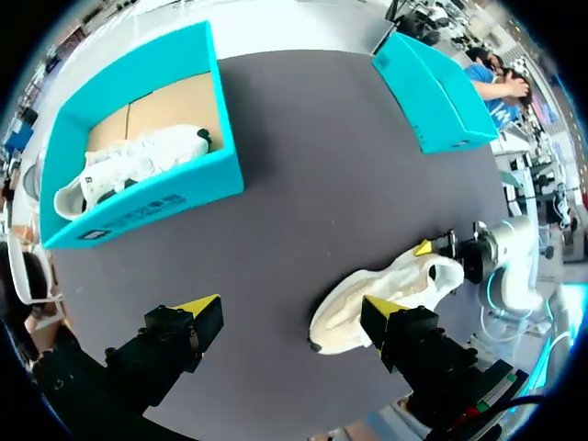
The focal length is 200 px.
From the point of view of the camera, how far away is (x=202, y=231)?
27.8cm

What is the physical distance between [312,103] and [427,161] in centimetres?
30.1

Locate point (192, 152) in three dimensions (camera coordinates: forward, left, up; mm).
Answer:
(220, 132, 95)

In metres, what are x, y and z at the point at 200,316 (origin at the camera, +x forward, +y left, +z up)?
(0.077, 0.043, -0.043)

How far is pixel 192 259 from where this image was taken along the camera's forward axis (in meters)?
0.273

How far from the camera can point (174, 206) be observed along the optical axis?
23.1 centimetres

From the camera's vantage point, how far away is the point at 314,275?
0.304 m

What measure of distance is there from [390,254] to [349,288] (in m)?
0.118

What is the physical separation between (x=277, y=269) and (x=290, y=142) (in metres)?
0.210

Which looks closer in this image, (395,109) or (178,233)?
(178,233)

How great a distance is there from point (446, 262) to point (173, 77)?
2.054ft

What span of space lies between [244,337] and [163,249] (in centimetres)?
19.8

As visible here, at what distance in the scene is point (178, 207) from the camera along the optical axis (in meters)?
0.245

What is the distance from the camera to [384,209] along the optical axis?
334 millimetres

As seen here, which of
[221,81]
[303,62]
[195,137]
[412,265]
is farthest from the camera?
[303,62]

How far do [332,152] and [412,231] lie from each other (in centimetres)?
22.8

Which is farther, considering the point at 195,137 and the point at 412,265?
the point at 412,265

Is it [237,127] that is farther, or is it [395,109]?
[395,109]

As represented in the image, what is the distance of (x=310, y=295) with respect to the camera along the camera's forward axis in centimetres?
30.1

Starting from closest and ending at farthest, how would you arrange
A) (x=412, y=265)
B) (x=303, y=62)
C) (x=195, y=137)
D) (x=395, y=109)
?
(x=195, y=137), (x=412, y=265), (x=303, y=62), (x=395, y=109)

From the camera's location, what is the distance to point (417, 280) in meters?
0.233

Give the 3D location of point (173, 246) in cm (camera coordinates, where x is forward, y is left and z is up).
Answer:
(26.8, 19.1, -3.5)

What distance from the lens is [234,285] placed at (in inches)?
11.11
